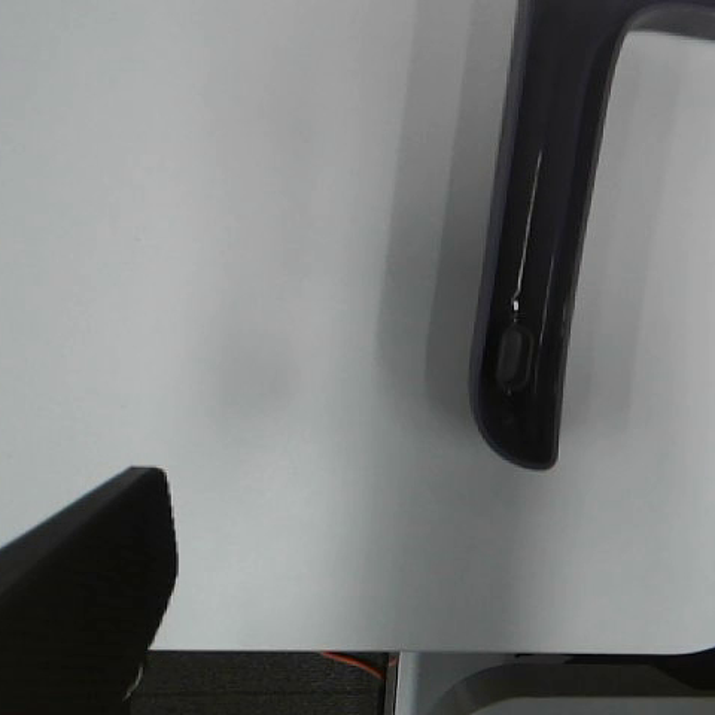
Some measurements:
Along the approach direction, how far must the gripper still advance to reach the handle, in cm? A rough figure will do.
approximately 15 centimeters
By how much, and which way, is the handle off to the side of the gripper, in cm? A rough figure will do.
right 4 centimeters
